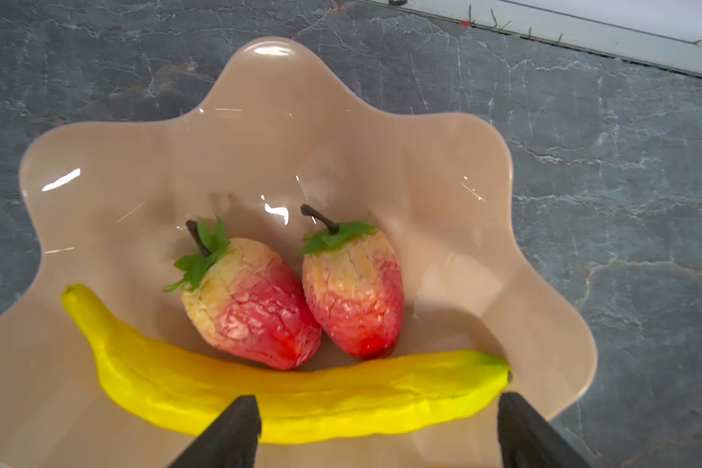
Can you estimate how long the red-and-yellow strawberry at (243,297) is? Answer in a sentence.
I'd say 3.3 in.
How far is the red-and-yellow strawberry at (243,297) from me, looking through this camera? Answer in a sentence.
I'd say 5.5 in.
I'm wondering how far the peach scalloped bowl at (282,142) is from the yellow banana at (170,384). Tell me briefly.
approx 4.5 in
